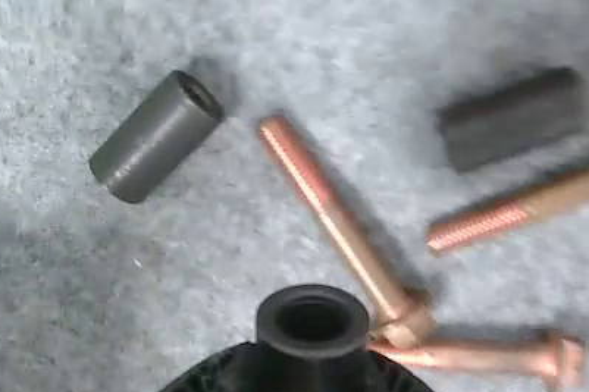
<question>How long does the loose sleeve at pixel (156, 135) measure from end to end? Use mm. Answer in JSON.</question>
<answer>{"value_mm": 37}</answer>
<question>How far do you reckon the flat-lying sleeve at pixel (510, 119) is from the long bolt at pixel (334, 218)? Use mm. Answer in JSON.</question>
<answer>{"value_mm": 53}</answer>
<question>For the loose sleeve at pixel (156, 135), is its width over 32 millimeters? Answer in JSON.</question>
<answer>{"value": false}</answer>
